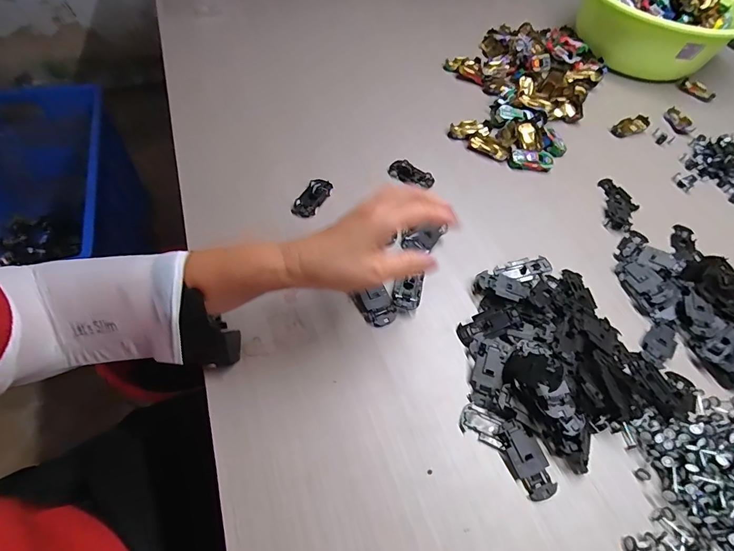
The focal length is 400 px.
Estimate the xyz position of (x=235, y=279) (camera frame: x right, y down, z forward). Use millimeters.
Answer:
(-106, 4, 318)

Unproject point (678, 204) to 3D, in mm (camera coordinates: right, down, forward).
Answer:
(450, -102, 572)

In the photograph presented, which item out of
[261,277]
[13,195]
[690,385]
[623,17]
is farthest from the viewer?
[13,195]

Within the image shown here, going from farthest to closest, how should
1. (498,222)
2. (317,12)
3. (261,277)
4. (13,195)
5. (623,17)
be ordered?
(13,195) > (317,12) > (623,17) > (498,222) > (261,277)

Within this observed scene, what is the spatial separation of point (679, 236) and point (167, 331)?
63.0 centimetres

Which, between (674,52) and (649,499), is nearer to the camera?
(649,499)

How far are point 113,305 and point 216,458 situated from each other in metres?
0.149

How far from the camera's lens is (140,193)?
146.6cm

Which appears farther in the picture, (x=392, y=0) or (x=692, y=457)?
(x=392, y=0)

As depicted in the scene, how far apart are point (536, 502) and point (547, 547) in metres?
0.031

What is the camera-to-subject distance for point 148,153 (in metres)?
1.342

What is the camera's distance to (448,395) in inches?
14.94

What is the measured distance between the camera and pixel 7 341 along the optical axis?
280 millimetres

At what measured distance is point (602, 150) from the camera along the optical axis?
0.633 metres

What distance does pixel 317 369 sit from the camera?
15.10 inches

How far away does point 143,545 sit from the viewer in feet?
1.317

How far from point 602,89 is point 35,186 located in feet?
5.536

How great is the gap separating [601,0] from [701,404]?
2.315ft

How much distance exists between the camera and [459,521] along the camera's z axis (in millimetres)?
320

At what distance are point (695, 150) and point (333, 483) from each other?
748 mm

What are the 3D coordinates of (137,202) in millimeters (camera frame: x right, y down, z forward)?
(-862, -276, 1486)

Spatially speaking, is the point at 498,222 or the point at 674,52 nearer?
the point at 498,222

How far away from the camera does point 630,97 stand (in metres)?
0.728
